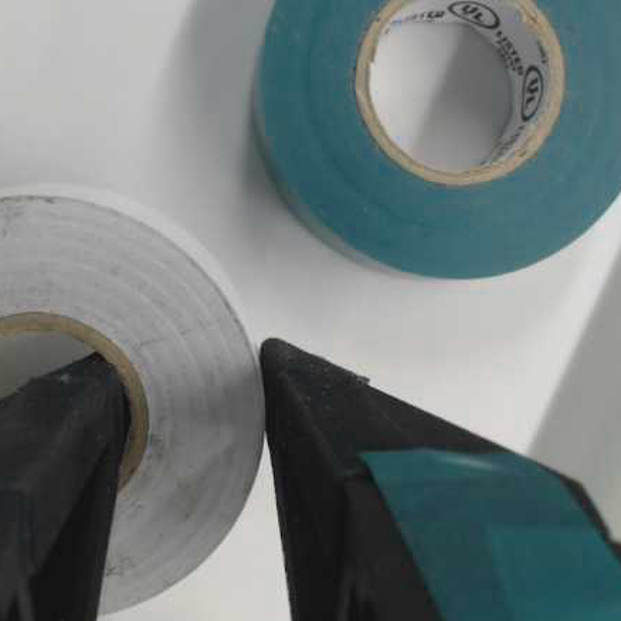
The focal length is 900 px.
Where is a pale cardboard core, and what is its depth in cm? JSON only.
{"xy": [513, 27], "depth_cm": 16.4}
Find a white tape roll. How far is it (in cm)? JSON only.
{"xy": [75, 261], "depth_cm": 12.3}
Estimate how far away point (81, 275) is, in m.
0.12
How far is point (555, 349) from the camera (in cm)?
18.1
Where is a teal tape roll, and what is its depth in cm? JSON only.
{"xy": [570, 159], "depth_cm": 16.1}
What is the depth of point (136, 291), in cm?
12.4
